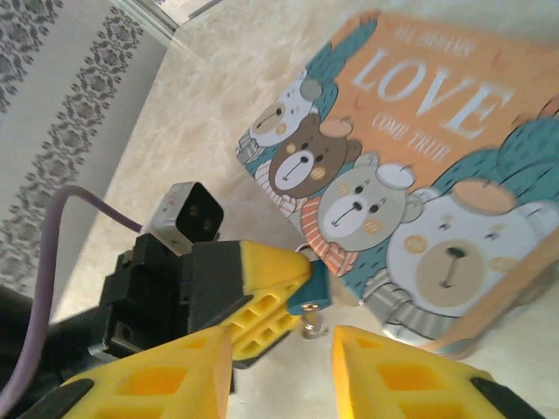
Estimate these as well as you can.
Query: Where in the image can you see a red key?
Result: Not in frame.
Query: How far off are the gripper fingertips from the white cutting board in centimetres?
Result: Not in this picture.
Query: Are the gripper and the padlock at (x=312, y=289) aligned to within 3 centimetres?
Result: No.
